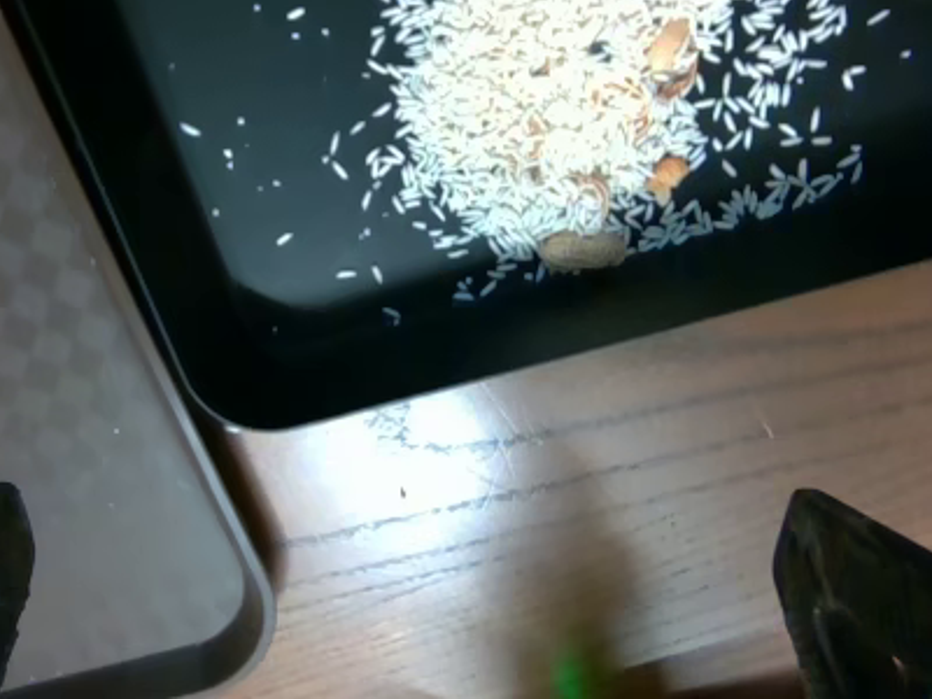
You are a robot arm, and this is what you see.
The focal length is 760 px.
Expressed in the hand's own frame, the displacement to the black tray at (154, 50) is 76 mm to the left, 37 mm up and 173 mm forward.
